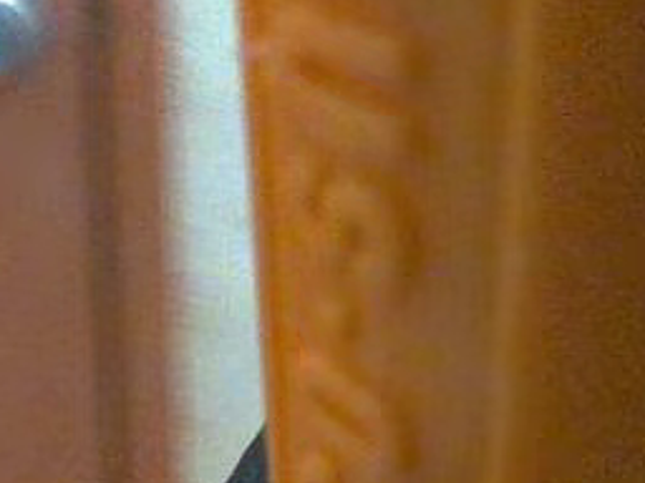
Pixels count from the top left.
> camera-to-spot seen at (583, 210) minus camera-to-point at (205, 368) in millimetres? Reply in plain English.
That's about -526 mm.
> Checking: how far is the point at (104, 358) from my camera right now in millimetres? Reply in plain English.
Close to 554 mm.
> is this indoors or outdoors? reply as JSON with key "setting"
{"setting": "indoors"}
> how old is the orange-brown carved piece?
I can't tell its age from the photo.
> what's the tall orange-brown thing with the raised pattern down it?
Looks like a carved wooden panel or post
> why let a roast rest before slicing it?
Resting lets the juices settle back into the meat so fewer run out when you cut it.
